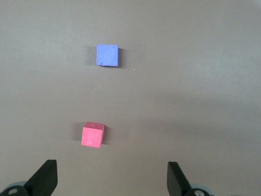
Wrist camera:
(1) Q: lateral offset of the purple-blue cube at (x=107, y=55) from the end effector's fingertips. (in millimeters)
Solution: Left 40 mm.
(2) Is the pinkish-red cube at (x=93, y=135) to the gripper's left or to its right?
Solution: Left.
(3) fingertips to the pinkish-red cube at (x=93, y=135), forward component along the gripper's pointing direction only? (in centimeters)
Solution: 41.0 cm.
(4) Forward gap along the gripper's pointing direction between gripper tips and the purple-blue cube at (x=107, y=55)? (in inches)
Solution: 15.4 in.
